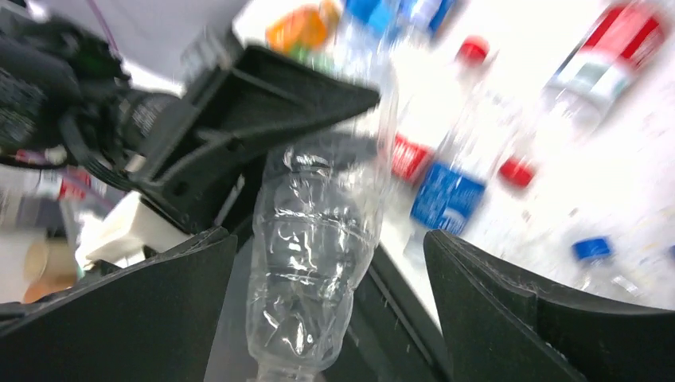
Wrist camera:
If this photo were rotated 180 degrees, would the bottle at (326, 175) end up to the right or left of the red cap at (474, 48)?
right
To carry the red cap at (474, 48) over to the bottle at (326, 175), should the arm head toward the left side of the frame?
yes
